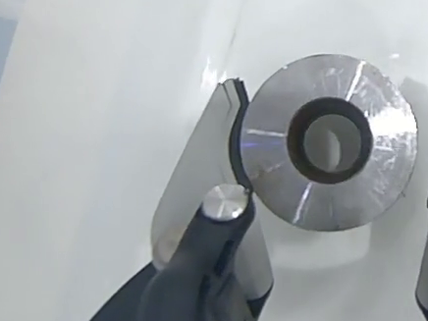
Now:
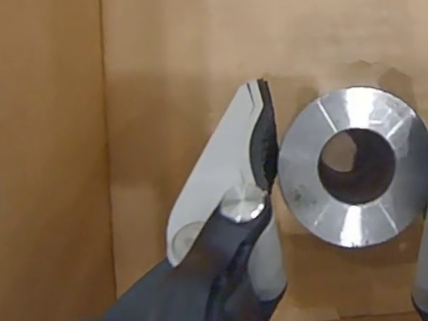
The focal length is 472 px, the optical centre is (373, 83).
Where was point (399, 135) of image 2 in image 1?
moved
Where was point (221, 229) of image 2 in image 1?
on the gripper
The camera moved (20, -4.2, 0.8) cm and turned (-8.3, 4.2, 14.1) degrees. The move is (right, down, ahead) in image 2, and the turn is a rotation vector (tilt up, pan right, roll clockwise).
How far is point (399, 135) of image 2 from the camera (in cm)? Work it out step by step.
In image 1: it moved, so can't triangulate
Estimated depth: about 11.7 cm
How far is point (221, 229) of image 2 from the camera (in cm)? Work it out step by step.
In image 1: it moves with the camera, so can't triangulate
Estimated depth: about 8.5 cm
